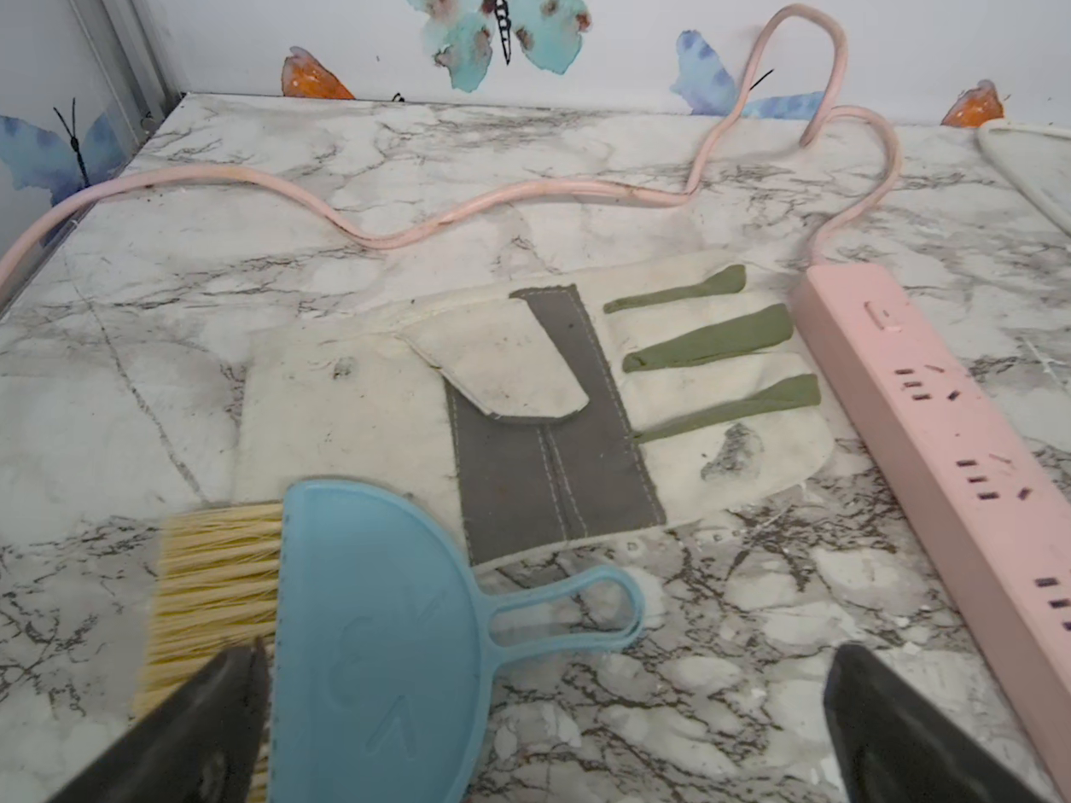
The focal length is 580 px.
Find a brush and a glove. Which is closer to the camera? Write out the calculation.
Brush: at (209, 591), depth ~ 18.5 cm
Glove: at (528, 407), depth ~ 24.5 cm
Compare the depths: 18.5 < 24.5
Closer to the camera: brush
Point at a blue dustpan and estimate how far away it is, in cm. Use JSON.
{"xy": [380, 663], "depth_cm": 17.9}
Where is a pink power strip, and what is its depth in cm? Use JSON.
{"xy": [1018, 529], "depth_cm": 19.6}
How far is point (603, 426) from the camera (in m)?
0.242
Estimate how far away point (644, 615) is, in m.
0.200
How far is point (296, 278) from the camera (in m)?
0.302
